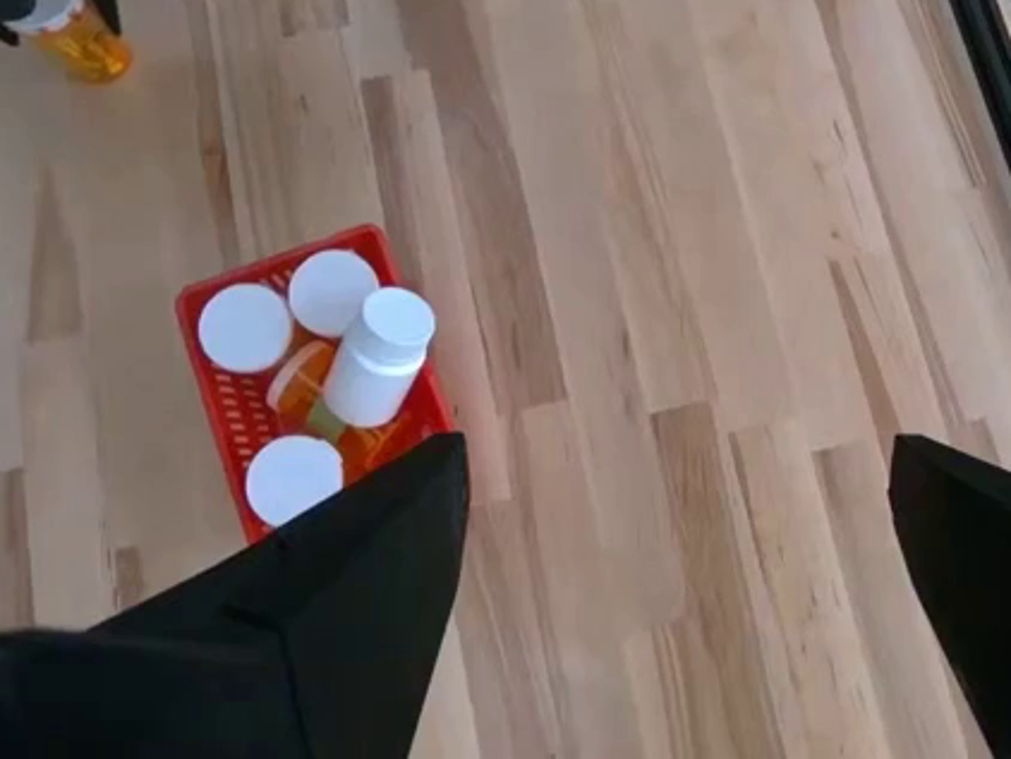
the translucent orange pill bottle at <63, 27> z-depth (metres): 0.44
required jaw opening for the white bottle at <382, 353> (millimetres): 38
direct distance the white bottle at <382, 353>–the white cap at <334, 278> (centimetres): 6
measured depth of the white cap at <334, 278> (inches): 16
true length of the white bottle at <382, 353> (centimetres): 8
